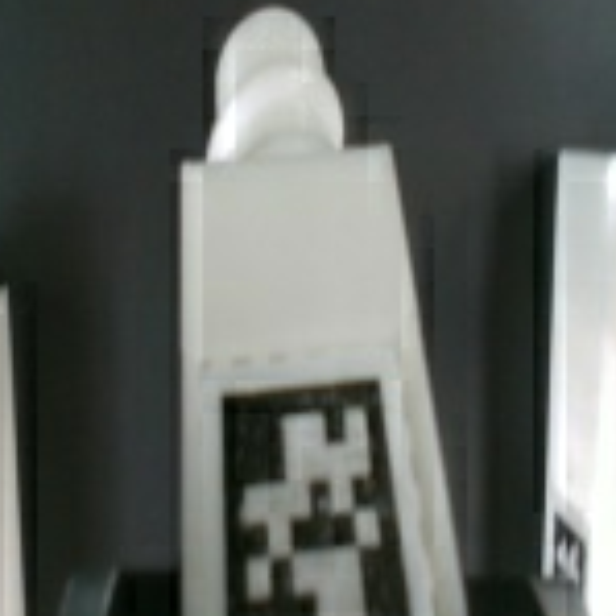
Relative to the camera, the surface at x=518, y=183 sits at a depth of 236 millimeters.
Seen from the camera, the surface at x=39, y=370 lies at a depth of 218 millimeters.
The surface at x=109, y=117 is at a depth of 215 millimeters.
The distance between the lens and the surface at x=444, y=126 is 231 millimeters.
